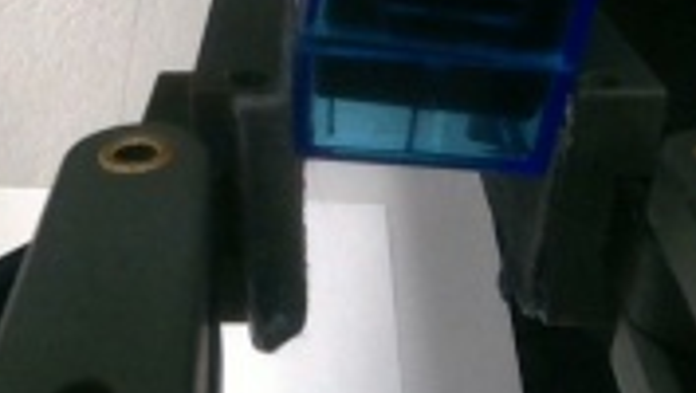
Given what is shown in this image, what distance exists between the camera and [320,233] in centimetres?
23.8

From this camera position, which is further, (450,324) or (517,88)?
(450,324)

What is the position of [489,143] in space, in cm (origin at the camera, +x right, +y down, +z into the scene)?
(1.5, -0.6, 9.2)

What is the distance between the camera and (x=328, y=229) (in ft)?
0.79

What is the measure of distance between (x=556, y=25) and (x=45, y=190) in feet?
0.58

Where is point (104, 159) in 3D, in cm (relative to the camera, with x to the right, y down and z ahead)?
(-2.2, -0.4, 7.8)

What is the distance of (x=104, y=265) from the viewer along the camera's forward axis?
65mm

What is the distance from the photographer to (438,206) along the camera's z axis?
25.1cm

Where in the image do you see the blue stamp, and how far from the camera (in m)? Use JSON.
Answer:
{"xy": [462, 9], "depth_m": 0.086}

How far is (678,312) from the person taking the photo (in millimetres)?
84

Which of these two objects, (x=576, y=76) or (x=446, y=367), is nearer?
(x=576, y=76)

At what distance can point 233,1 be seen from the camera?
0.343 ft

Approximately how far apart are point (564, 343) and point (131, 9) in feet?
0.55

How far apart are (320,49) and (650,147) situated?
0.04 meters

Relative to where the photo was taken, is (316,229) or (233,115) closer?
(233,115)

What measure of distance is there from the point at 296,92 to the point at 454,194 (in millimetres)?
168

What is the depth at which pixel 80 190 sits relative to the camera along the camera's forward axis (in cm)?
7.4

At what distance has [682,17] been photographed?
12.77 inches
